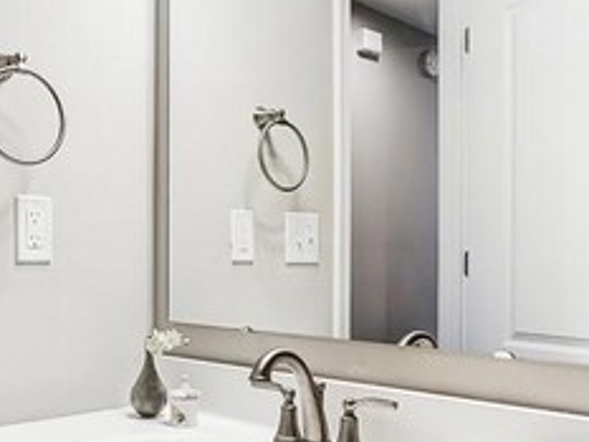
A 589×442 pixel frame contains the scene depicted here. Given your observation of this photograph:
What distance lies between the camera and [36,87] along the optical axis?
1.24 metres

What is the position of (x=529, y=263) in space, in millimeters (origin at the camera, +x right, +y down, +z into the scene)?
(296, 59, 1012)

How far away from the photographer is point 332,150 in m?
1.23

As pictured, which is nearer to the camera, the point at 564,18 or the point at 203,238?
the point at 564,18

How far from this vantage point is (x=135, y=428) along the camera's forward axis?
1.18 m

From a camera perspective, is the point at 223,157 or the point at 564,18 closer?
the point at 564,18

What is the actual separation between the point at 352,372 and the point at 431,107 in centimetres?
41

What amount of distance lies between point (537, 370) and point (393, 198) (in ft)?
1.04

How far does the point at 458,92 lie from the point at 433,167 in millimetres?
107

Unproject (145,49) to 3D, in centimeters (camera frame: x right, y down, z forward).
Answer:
(-30, -33, 144)

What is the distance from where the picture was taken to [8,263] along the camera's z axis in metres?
1.18

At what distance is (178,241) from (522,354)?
0.66m

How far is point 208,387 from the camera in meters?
1.31

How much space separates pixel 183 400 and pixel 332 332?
0.27 metres

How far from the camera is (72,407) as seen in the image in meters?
1.26

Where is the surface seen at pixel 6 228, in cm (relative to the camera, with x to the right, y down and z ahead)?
(-48, 1, 118)

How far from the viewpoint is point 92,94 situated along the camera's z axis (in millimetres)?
1331

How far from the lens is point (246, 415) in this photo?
1.24 m

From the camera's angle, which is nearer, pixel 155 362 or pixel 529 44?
pixel 529 44

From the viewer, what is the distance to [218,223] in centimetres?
135

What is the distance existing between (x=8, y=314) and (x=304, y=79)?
24.8 inches
